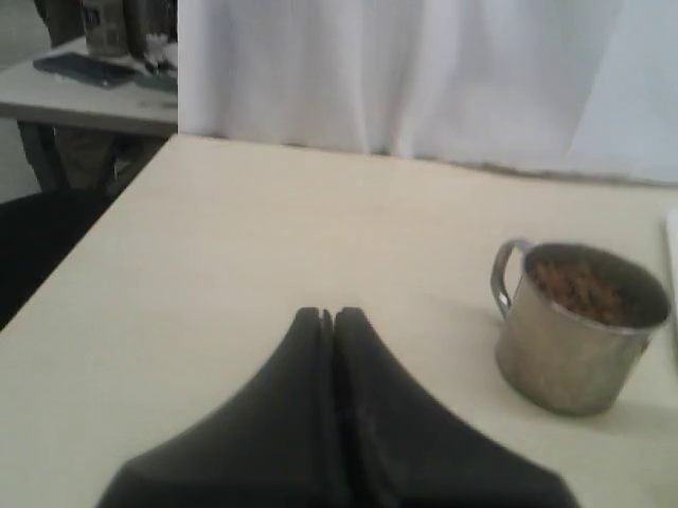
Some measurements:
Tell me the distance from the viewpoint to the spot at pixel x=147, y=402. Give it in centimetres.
Roughly 31 centimetres
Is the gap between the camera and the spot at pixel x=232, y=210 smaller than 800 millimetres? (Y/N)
Y
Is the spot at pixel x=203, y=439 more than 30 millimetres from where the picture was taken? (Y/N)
Y
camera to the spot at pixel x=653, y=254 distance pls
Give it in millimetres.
Roughly 470 millimetres
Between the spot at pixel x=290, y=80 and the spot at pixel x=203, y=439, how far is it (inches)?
Roughly 21 inches
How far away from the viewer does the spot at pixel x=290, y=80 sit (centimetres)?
Roughly 57 centimetres
